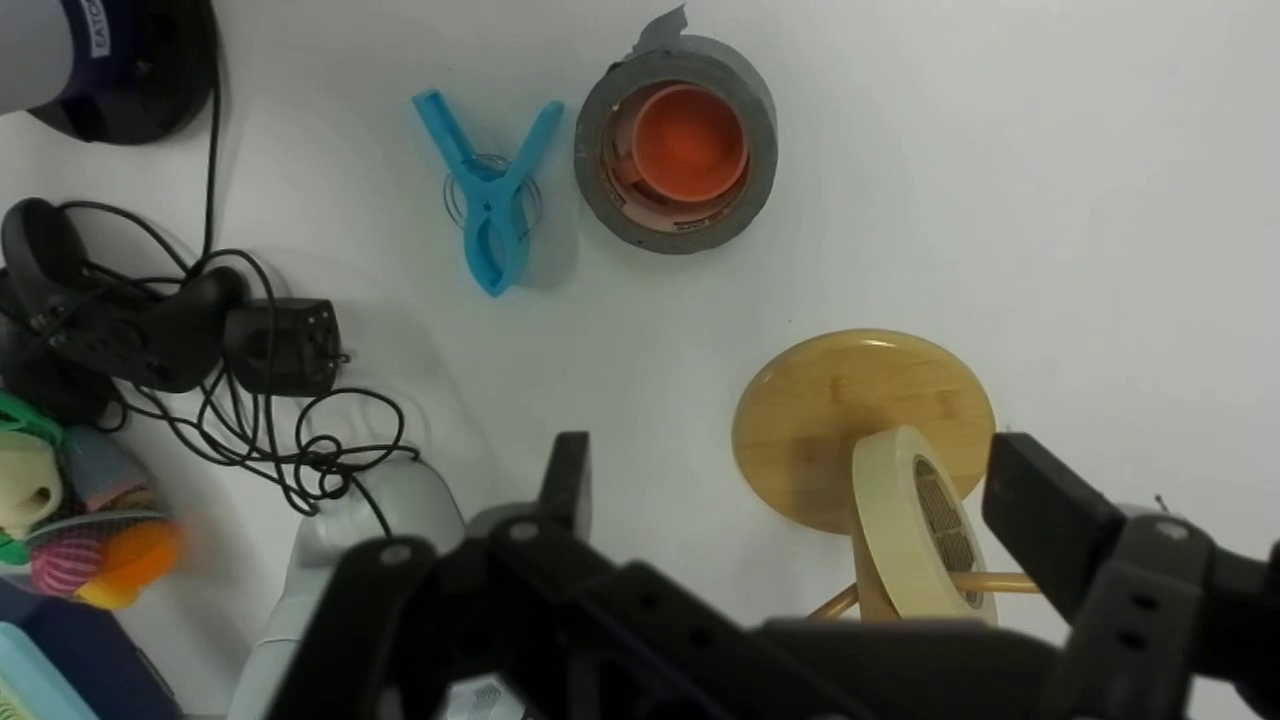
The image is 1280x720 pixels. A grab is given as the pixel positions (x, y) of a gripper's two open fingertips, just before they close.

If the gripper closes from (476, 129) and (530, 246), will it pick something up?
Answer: No

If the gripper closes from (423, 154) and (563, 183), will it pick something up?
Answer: Yes

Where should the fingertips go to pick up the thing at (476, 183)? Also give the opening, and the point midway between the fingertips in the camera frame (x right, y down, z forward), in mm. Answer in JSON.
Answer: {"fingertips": [[448, 201], [563, 178]], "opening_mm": 74, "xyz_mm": [-81, -101, 431]}

